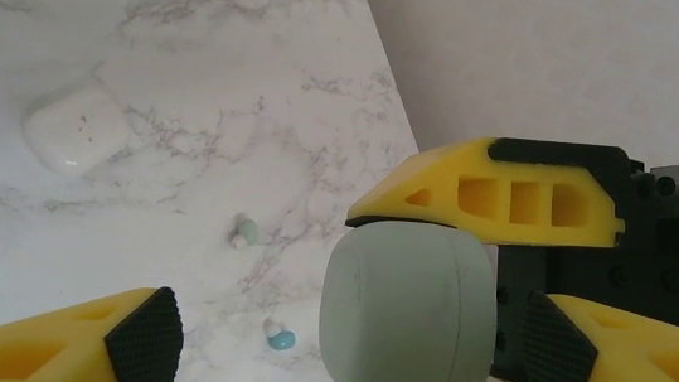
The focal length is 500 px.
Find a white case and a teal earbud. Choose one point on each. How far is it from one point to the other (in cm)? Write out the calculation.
White case: pixel (74, 125), depth ≈ 30.3 cm
Teal earbud: pixel (279, 338), depth ≈ 40.2 cm
Gap in the image plane ≈ 20.0 cm
Depth gap = 40.2 − 30.3 = 9.9 cm
Total distance = √(gap in the image plane² + depth gap²) = √(20.0² + 9.9²) = 22.3 cm
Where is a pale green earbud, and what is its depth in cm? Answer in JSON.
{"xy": [243, 232], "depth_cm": 40.3}
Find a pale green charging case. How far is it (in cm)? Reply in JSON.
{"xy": [408, 318], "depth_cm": 10.6}
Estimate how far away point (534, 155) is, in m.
0.122
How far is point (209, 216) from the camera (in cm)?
38.7
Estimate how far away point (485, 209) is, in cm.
12.3
